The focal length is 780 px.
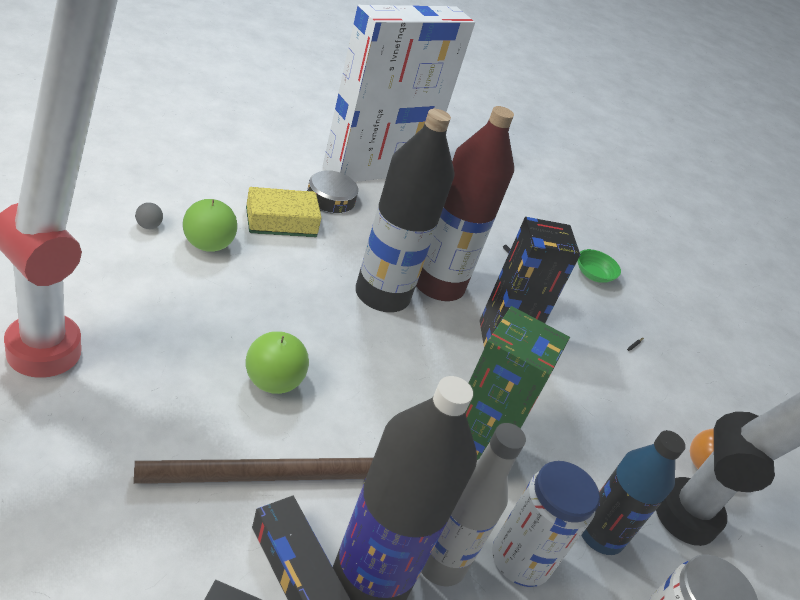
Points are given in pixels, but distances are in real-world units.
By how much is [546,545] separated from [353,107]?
30.65 inches

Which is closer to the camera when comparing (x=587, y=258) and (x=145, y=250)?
(x=145, y=250)

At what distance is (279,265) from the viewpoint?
3.890 ft

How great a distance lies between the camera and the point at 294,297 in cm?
114.1

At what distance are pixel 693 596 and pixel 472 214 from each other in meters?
0.562

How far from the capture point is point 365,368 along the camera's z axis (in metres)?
1.072

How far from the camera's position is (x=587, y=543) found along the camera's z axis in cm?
94.8

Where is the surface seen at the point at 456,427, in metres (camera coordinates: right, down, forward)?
(0.047, 0.107, 0.654)

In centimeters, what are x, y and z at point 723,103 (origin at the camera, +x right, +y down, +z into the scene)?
(89.1, -54.1, 215.0)

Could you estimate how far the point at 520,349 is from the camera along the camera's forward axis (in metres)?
0.863

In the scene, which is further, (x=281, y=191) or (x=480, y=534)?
(x=281, y=191)

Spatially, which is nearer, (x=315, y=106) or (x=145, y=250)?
(x=145, y=250)

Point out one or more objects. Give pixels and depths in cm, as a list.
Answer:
- bottle (407, 217): 105.3 cm

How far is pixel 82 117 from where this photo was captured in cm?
75.9

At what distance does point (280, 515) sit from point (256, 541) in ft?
0.147

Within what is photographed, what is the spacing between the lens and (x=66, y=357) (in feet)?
3.035

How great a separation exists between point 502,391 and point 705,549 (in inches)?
14.05

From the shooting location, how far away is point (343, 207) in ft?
4.300
